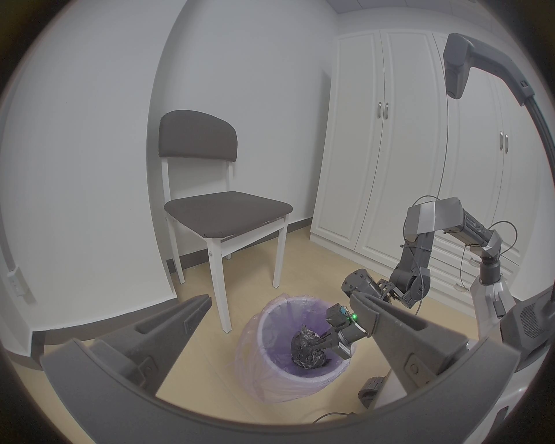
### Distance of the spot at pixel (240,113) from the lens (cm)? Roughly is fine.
About 70cm.

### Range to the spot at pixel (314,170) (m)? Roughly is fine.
About 1.38m.

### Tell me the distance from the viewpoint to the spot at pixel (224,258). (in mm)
About 924mm.

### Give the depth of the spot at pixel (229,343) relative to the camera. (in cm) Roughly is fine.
About 44cm.

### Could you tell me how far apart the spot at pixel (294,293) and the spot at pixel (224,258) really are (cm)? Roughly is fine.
About 49cm.

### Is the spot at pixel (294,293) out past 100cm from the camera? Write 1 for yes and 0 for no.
0

